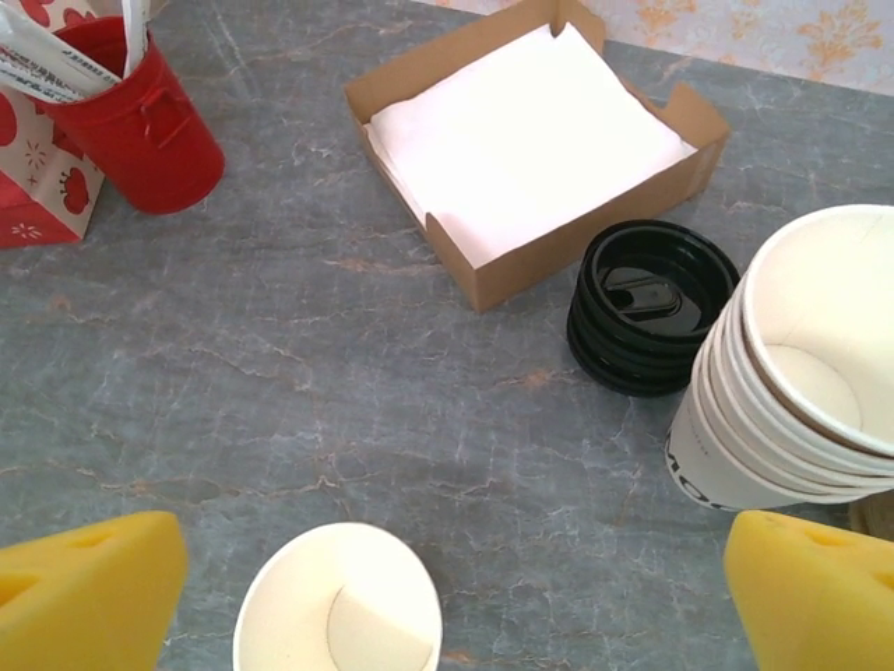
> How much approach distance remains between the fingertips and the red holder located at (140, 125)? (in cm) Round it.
35
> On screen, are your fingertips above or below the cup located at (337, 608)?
above
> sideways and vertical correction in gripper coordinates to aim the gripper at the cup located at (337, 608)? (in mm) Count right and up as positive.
(-59, -175)
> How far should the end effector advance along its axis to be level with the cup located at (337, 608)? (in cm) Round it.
12
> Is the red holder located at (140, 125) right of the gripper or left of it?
left
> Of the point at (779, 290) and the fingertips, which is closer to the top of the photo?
the point at (779, 290)
